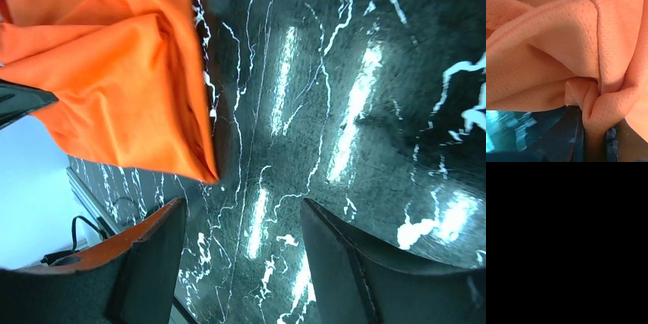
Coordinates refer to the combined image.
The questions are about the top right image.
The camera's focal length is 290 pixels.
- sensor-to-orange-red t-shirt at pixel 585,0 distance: 0.108 meters
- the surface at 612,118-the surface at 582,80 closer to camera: the surface at 612,118
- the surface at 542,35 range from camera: 0.116 meters
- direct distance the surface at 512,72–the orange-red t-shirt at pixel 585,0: 0.047 meters
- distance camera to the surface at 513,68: 0.130 meters
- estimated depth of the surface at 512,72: 0.131 meters
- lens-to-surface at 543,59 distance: 0.131 meters
